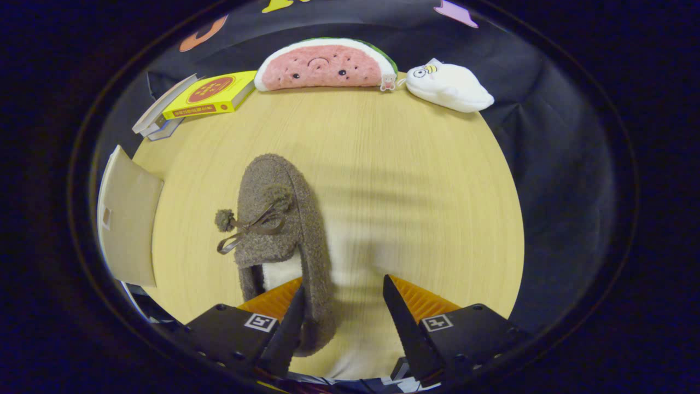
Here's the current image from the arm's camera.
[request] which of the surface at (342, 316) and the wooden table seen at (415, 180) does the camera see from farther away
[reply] Probably the wooden table seen at (415, 180).
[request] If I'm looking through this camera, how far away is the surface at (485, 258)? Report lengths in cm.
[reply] The camera is 19.7 centimetres from the surface at (485, 258).
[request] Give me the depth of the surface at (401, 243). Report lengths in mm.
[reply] I'd say 202 millimetres.
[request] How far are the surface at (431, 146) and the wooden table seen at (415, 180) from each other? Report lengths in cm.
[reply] About 8.6 centimetres apart.
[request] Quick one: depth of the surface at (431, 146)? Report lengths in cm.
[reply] Depth: 25.9 centimetres.
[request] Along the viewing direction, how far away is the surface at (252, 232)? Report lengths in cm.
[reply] The depth is 12.2 centimetres.
